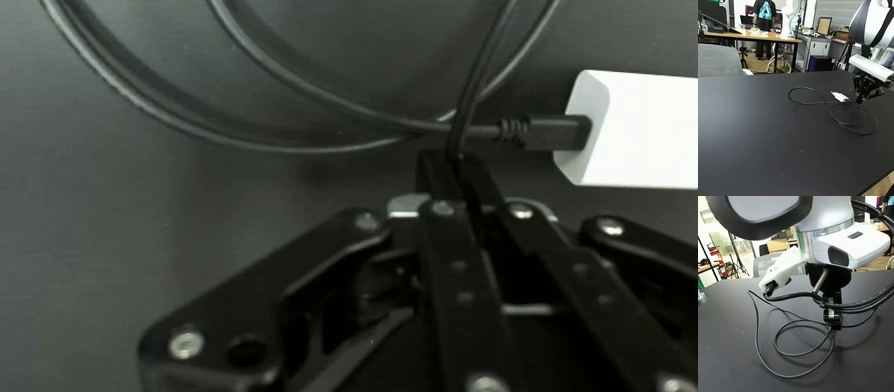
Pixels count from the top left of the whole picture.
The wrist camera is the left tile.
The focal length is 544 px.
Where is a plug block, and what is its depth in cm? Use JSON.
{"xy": [662, 132], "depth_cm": 18.5}
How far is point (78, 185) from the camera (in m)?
0.186
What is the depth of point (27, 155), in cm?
18.0
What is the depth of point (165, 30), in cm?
17.3
